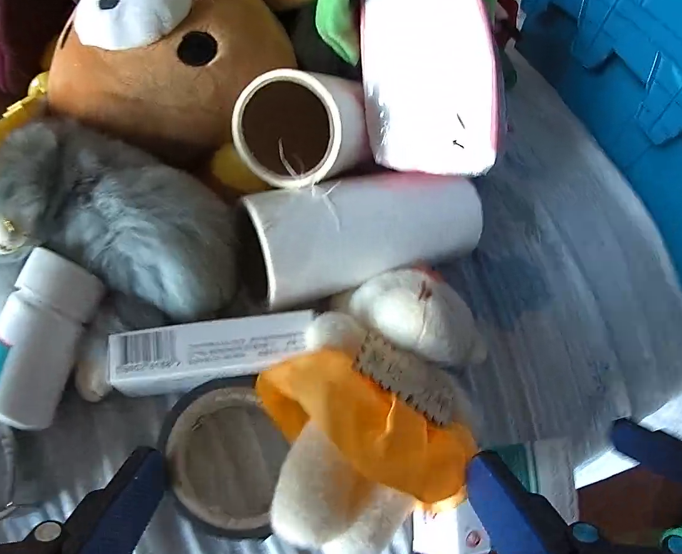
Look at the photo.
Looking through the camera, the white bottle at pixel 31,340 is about 9.0 cm away.
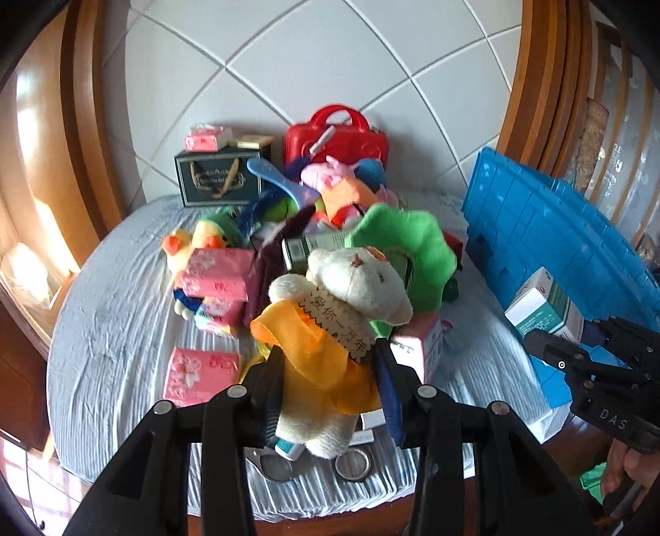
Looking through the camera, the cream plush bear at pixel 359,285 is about 11.1 cm away.
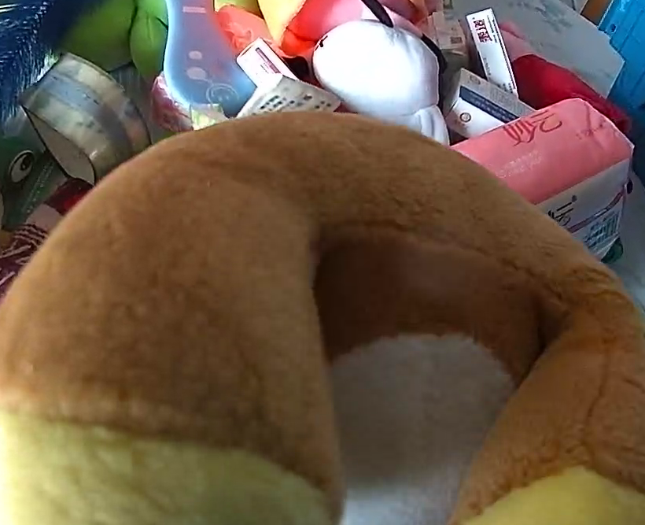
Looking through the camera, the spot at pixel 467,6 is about 58.7 cm away.
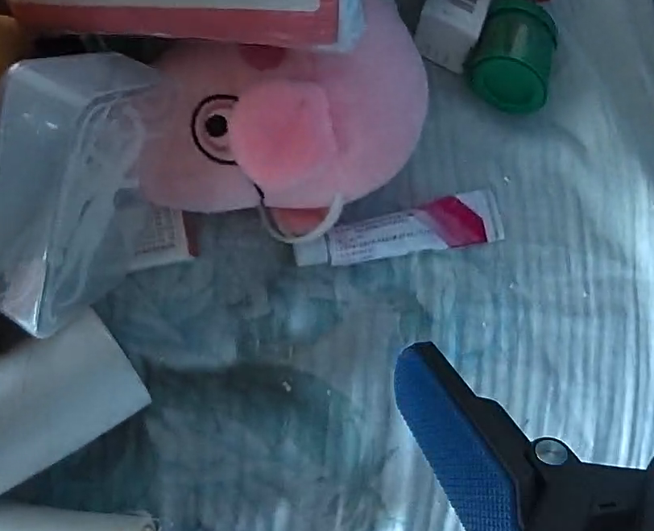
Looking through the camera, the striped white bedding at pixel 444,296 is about 21.0 cm away.
